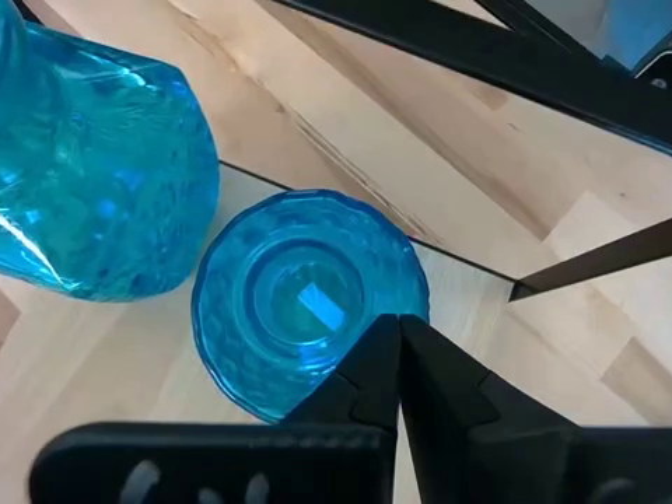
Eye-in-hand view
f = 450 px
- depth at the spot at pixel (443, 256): 20.5 centimetres.
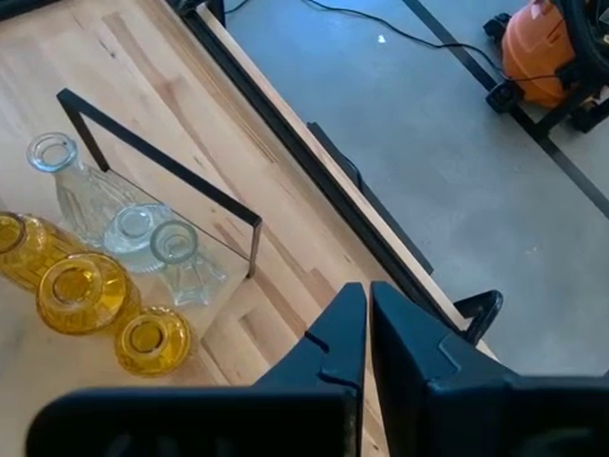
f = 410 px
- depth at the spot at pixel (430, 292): 51.8 centimetres.
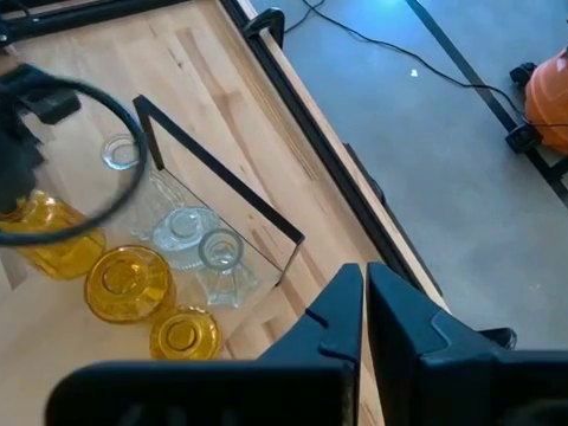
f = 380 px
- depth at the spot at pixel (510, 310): 140.0 centimetres.
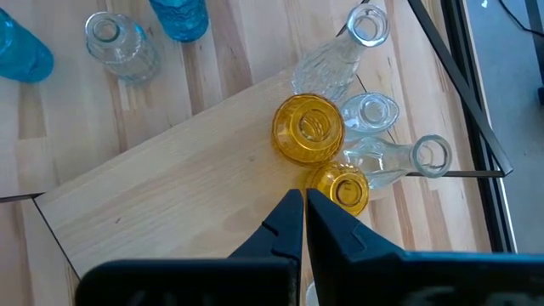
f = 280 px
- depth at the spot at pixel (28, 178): 33.9 centimetres.
